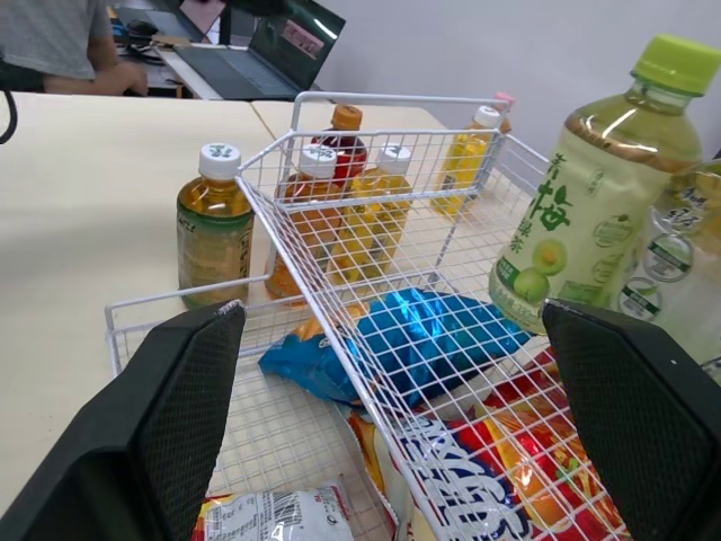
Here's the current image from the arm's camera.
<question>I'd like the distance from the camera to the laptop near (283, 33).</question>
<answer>I'd estimate 46.6 in.</answer>
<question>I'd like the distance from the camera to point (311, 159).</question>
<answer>I'd estimate 13.1 in.</answer>
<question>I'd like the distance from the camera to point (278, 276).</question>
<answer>I'd estimate 15.3 in.</answer>
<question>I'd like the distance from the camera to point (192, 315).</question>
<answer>I'd estimate 3.3 in.</answer>
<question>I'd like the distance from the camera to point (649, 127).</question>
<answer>I'd estimate 7.2 in.</answer>
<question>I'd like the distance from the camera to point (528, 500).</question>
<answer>I'd estimate 8.8 in.</answer>
